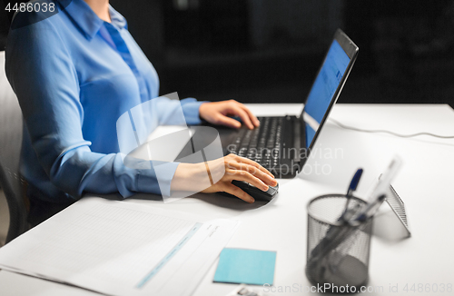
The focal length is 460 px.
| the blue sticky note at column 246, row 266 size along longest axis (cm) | 8 |
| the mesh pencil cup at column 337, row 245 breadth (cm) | 8 |
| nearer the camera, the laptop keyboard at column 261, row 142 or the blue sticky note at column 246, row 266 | blue sticky note |
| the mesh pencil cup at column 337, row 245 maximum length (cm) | 12 |
